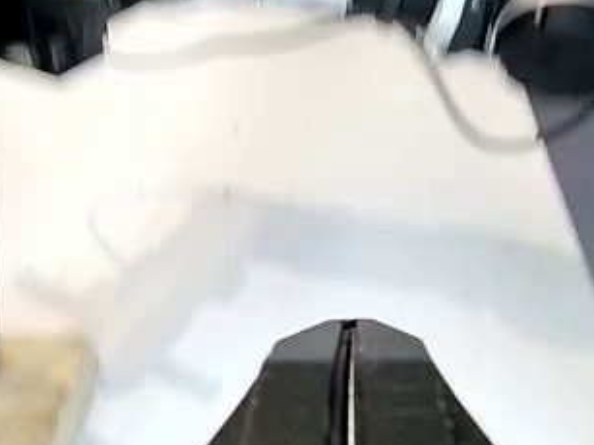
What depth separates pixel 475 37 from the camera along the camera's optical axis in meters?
0.313

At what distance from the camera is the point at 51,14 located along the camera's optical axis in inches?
9.28

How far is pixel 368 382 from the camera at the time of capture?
0.232 ft

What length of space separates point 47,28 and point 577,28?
8.79 inches

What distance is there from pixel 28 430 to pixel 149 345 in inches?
3.01

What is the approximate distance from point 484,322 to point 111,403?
20.8 cm

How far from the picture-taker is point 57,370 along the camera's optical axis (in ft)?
0.882

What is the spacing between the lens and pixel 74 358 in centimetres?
27.5

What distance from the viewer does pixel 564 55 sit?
0.283 meters

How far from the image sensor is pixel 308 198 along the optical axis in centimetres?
41.3

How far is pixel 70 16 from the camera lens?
0.236 meters

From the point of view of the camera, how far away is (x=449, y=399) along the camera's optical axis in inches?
2.63

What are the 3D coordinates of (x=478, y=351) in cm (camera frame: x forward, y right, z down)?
(31.7, 10.2, 7.2)

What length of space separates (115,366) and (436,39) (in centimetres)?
23.6

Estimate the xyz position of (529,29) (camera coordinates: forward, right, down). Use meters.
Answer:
(0.282, 0.110, -0.090)

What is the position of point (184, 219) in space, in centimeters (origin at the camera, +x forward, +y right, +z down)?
(38.7, -7.2, -0.1)
